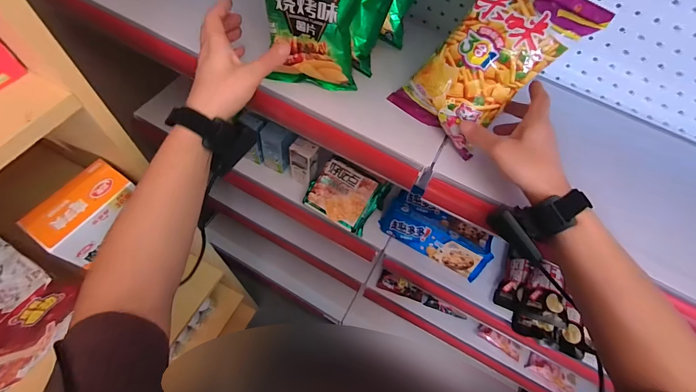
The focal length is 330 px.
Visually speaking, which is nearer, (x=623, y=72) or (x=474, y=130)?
(x=474, y=130)

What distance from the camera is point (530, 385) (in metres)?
0.93

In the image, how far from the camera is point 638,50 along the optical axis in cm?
46.6

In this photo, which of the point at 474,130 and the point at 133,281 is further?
the point at 474,130

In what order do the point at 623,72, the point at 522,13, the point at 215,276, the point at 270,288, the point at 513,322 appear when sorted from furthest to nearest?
the point at 270,288 → the point at 215,276 → the point at 513,322 → the point at 623,72 → the point at 522,13

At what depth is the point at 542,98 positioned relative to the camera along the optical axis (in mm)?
382

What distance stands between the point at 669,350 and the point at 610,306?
49 millimetres

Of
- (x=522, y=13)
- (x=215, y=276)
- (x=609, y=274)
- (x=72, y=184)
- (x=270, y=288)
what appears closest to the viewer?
(x=609, y=274)

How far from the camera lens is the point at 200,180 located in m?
0.37

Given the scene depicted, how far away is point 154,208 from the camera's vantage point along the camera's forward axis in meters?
0.34

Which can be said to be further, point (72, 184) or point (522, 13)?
point (72, 184)

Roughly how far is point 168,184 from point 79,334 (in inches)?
5.86

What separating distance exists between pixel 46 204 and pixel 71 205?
3.0 centimetres

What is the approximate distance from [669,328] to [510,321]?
40.4 centimetres

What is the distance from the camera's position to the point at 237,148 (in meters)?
0.41

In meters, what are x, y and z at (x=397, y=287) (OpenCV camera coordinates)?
(0.142, 0.263, 0.965)

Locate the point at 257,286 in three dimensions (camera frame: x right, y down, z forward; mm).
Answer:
(-385, 385, 1420)

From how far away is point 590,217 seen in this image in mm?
328

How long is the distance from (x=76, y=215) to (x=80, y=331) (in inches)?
8.05

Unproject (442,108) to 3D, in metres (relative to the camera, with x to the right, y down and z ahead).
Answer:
(0.120, -0.112, 0.426)

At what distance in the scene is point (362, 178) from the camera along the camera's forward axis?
702 millimetres

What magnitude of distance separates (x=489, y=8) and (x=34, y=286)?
2.075ft

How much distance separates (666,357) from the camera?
11.31 inches
